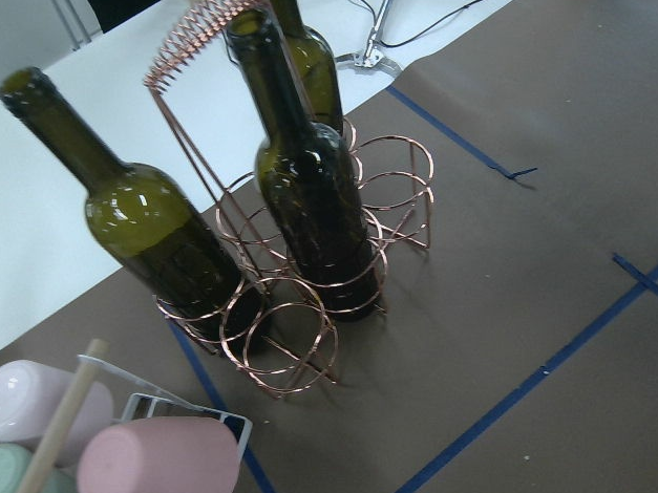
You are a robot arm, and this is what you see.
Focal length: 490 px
- What distance is there between point (x=84, y=327) and point (x=259, y=365), in metres?
= 0.225
- What distance is there between point (x=403, y=89) and point (x=434, y=469), in metres?
= 0.471
- What distance is there between point (x=492, y=456) and point (x=138, y=26), in metres?
= 0.875
- Camera distance of point (x=259, y=365), in metres?
= 0.502
- how much deeper in the frame is point (x=442, y=218) than point (x=492, y=456)
Use metres.
= 0.129
- Let me know the depth of point (x=403, y=89). Use metres.
= 0.661
- Compare point (x=138, y=26) with point (x=84, y=327): which one is closer to the camera?
= point (x=84, y=327)
